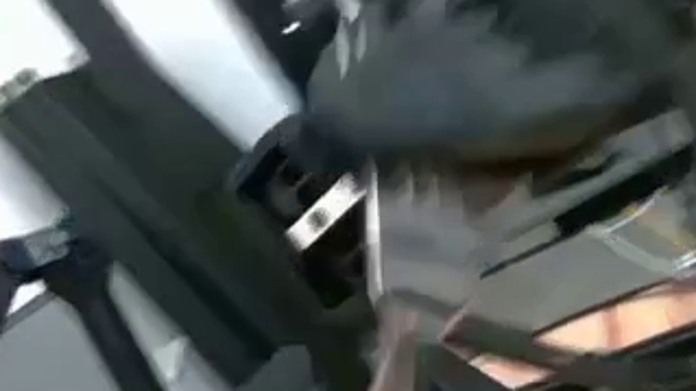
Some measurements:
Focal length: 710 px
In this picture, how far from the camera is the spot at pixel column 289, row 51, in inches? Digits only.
144.9
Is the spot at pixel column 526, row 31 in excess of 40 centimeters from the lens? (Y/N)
N
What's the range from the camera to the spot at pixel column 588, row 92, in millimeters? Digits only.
156
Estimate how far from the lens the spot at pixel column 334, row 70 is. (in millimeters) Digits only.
191
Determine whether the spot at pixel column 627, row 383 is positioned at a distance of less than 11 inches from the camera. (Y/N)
N
